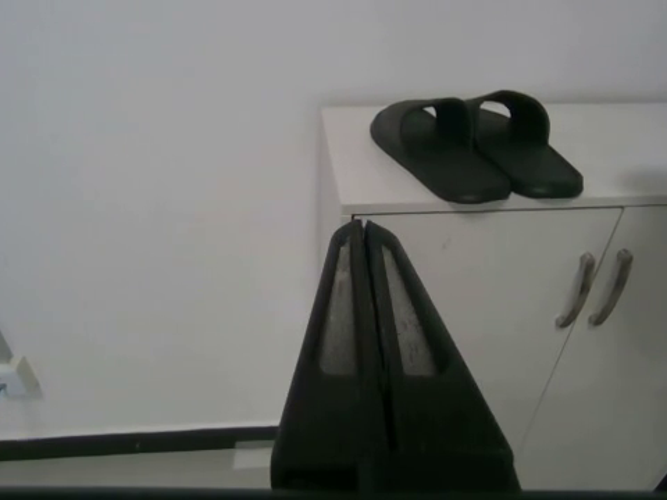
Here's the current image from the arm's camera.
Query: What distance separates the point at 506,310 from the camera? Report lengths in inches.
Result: 17.2 in
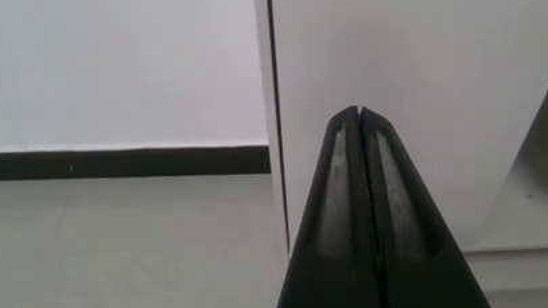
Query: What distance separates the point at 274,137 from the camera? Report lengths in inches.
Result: 14.8 in
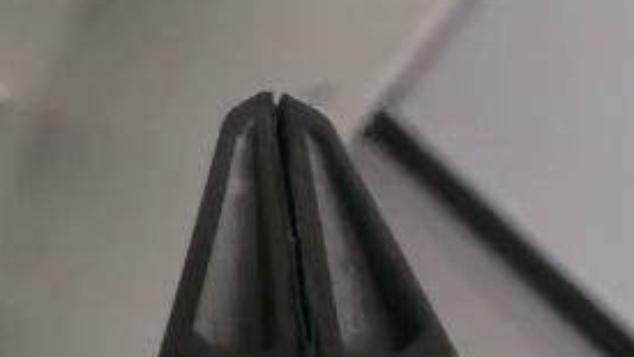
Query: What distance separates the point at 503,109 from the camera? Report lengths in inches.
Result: 50.6 in
